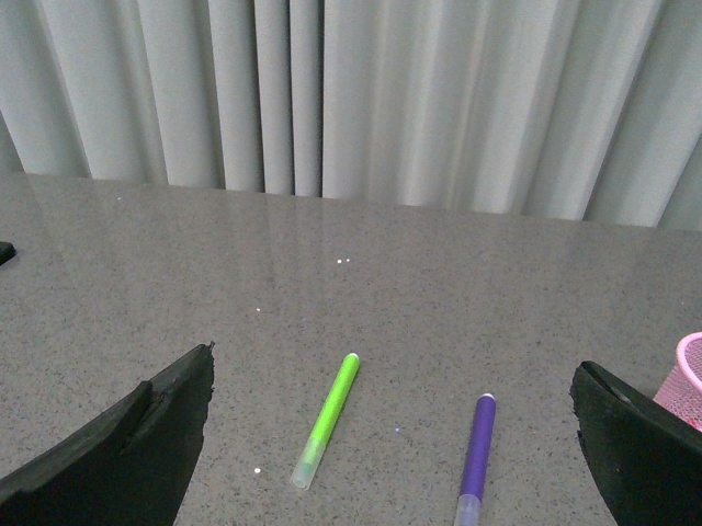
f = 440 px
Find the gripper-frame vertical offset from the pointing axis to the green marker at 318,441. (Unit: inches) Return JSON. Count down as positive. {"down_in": 8.4}
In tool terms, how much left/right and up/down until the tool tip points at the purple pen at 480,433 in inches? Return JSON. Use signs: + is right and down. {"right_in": 3.7, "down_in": 8.5}
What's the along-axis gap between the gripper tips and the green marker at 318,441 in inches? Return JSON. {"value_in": 5.8}
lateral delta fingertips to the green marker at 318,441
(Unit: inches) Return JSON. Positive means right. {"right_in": -1.3}
